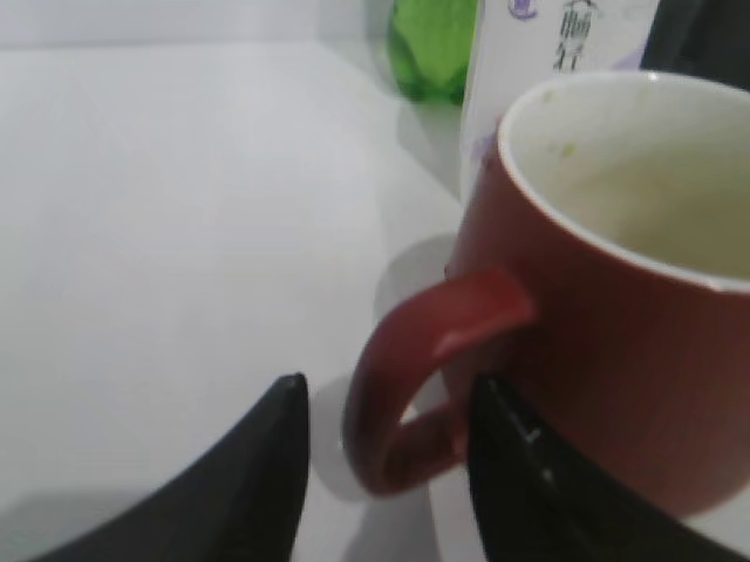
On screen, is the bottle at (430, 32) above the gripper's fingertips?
Yes.
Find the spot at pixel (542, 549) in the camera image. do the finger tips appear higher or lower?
In the camera image, the finger tips appear higher than the spot at pixel (542, 549).
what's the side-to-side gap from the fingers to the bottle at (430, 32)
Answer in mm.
It comes to 23 millimetres right.
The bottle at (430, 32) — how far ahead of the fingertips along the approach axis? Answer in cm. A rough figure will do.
20 centimetres along the approach axis.
